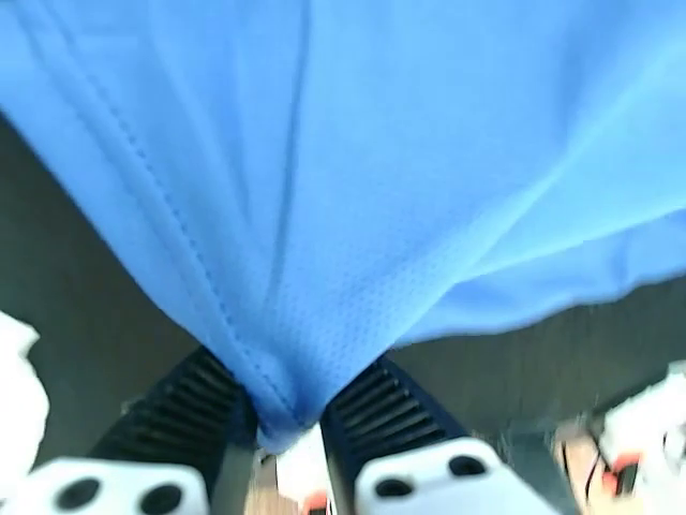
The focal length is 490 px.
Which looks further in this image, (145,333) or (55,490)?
(145,333)

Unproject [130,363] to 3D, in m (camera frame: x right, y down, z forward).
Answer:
(-0.085, 0.047, 0.207)

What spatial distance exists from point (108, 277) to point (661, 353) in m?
0.242

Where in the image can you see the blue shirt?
(355, 193)

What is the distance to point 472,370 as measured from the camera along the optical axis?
0.756 feet

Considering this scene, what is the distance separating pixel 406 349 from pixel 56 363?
5.88 inches

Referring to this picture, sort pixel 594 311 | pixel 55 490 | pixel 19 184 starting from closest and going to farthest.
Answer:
pixel 55 490
pixel 19 184
pixel 594 311

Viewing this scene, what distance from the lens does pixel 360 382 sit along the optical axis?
0.331ft

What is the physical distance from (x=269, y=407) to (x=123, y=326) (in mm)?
112

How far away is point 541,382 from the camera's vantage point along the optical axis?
9.39 inches

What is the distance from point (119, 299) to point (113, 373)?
4.8 centimetres

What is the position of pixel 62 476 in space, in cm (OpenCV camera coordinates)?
(-4.0, 3.3, 7.2)

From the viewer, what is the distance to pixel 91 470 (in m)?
0.074

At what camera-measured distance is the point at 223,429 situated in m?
0.088

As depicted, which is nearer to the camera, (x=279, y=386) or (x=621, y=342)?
(x=279, y=386)

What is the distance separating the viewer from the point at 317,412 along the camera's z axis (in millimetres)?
101

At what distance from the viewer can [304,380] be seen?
10.3 cm

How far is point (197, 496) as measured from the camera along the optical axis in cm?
7.1
